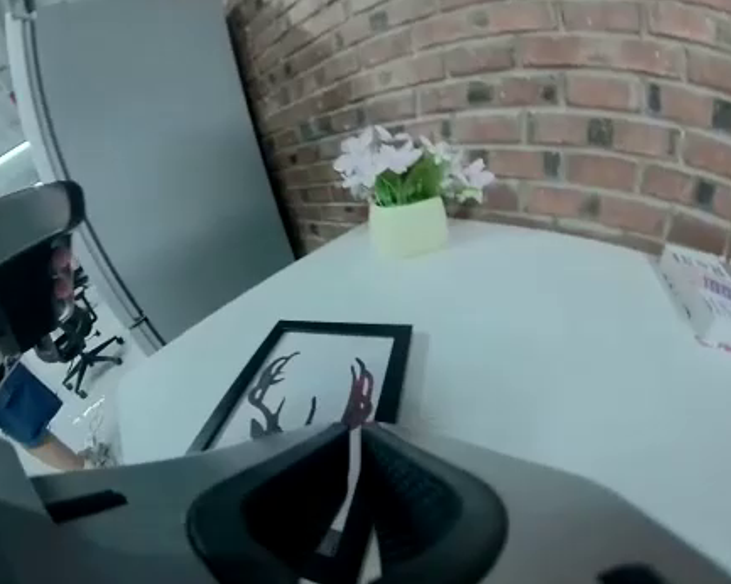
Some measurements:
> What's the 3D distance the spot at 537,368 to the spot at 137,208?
76.2 cm
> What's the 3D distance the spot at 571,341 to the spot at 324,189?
66.9 cm
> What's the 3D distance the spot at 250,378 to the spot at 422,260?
27.3 cm
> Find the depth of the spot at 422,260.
36.7 cm
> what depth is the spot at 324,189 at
69.0 cm
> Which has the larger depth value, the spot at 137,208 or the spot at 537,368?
the spot at 137,208
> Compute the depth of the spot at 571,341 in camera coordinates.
19.5 cm
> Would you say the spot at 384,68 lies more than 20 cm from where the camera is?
yes
